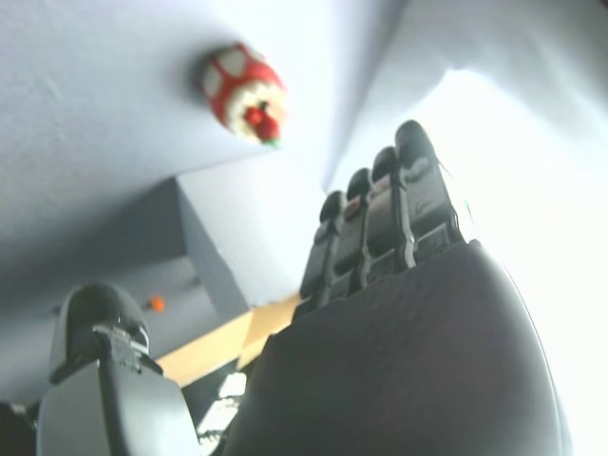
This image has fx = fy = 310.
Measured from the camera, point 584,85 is 0.23 metres away.
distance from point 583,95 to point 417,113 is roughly 0.16 metres
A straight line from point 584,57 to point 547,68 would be 0.03 metres long.
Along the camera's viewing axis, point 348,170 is 0.51 metres out.
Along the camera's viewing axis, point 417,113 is 0.35 metres out.
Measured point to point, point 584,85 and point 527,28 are 0.06 metres apart.
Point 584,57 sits 0.23 metres from the camera.
